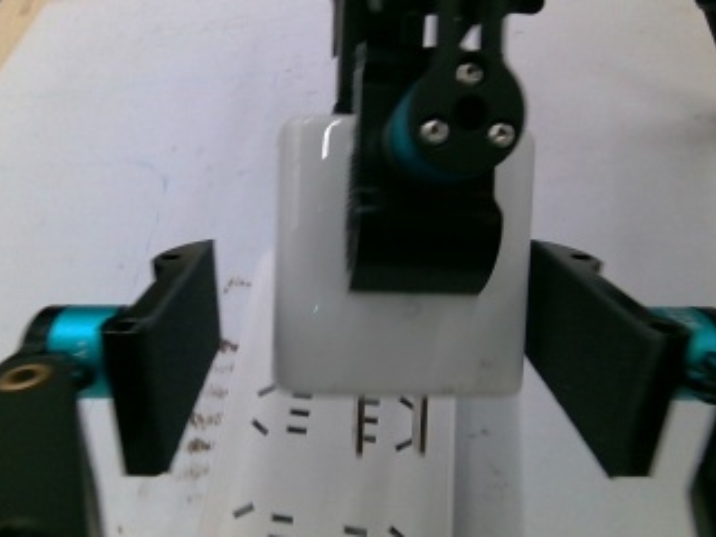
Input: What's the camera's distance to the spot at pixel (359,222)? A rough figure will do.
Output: Approximately 87 mm.
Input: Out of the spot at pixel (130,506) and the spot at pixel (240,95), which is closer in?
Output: The spot at pixel (130,506), by the look of it.
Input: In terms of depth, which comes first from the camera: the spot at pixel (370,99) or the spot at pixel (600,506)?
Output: The spot at pixel (370,99), I think.
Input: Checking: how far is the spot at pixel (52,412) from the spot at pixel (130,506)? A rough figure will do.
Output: 169 mm or so.
